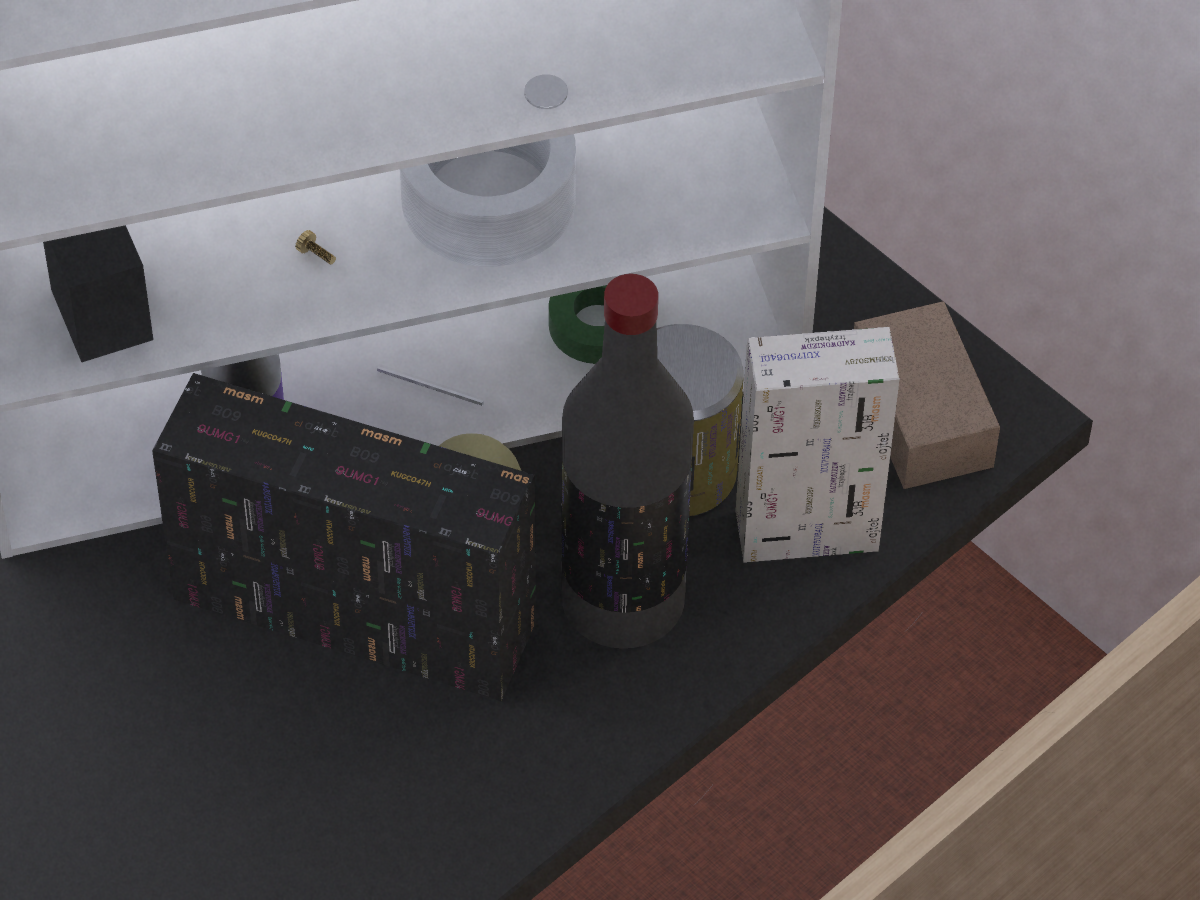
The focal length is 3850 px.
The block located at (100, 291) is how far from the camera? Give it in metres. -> 2.24 m.
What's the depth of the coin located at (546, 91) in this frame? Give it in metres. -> 2.21 m.
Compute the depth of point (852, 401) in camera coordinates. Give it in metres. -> 2.26 m.
